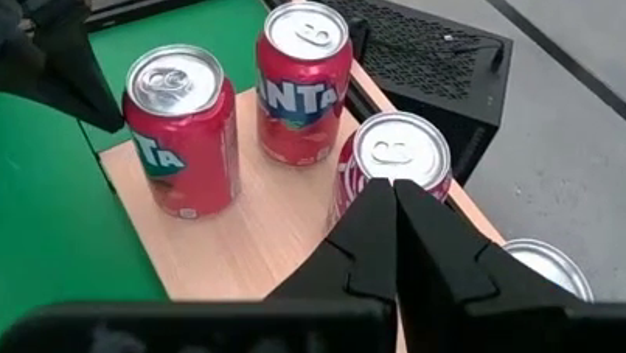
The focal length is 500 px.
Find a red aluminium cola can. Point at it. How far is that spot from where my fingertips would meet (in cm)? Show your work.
Where the fingertips would meet: at (393, 200), depth ≈ 10.9 cm
Red aluminium cola can: at (395, 150), depth ≈ 28.8 cm
Ahead = object depth - fingertip depth = 28.8 - 10.9 = 17.9 cm
Right of the fingertips ≈ 1.8 cm
Down from the fingertips ≈ 0.2 cm
Distance = √(ahead² + right² + down²) = √(17.9² + 1.8² + 0.2²) = 18.0 cm
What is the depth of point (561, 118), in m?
1.668
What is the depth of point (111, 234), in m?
0.400
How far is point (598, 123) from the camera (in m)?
1.676
